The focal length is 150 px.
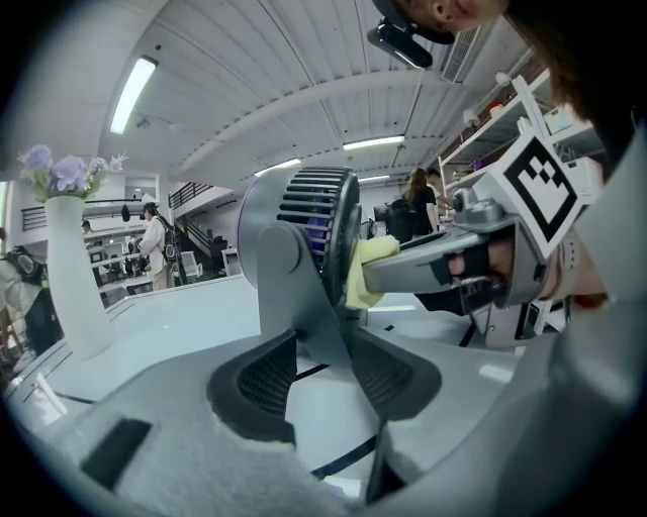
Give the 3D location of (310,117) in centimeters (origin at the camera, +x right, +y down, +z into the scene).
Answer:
(-21.3, -239.5, 212.8)

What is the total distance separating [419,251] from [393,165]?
19.049 feet

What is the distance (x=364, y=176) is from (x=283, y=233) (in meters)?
5.548

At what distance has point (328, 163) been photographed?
13.591ft

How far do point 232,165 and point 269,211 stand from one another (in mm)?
4410

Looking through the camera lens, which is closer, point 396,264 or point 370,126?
point 396,264

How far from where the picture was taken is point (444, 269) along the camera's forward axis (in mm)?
88

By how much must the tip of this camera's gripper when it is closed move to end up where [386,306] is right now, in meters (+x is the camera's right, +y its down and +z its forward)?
(0.085, 0.023, 0.097)

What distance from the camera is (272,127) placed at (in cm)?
223.0

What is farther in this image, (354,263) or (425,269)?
(354,263)

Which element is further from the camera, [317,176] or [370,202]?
[370,202]

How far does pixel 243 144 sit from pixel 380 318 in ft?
12.191

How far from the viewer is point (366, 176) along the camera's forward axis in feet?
15.587

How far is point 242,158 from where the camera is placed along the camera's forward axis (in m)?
3.006

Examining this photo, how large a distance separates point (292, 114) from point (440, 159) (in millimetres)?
2646

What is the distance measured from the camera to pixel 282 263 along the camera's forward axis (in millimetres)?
92

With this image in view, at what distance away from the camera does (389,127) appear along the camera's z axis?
250.6cm

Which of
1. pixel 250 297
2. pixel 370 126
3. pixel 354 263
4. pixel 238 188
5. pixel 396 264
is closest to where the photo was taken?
pixel 396 264

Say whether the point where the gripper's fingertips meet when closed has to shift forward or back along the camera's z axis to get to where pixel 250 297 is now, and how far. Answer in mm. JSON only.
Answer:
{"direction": "forward", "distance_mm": 196}

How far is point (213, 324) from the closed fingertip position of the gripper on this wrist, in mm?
211

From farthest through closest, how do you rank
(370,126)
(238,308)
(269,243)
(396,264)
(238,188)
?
(238,188) > (370,126) > (238,308) > (396,264) > (269,243)

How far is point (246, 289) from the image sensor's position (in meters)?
0.353

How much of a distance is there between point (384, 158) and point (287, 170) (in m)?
5.168

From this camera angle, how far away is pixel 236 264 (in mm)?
3627

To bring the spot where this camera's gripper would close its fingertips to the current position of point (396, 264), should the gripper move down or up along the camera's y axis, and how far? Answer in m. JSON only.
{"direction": "up", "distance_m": 0.046}

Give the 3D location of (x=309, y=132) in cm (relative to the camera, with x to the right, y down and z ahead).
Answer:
(-26.5, -244.9, 258.0)

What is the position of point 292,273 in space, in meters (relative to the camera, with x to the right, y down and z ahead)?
(-0.020, 0.012, 0.096)
